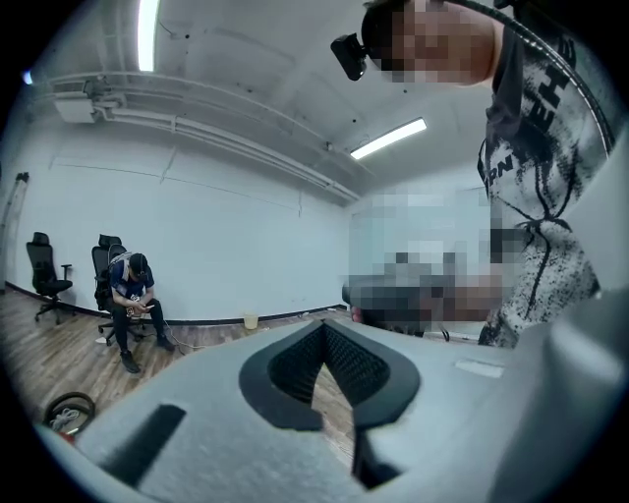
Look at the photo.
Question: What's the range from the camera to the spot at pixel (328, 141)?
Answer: Around 2.02m.

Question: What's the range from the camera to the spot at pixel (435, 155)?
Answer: Around 2.11m.

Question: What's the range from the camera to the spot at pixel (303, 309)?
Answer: Around 2.91m.

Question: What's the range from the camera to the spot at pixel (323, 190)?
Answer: Around 3.53m.

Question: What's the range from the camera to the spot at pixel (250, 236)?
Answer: Around 2.37m.

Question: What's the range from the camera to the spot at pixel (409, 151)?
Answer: Around 2.54m.

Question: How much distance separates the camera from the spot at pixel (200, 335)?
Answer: Looks like 1.49m.

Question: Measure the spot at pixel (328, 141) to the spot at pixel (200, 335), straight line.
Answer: I get 3.38m.

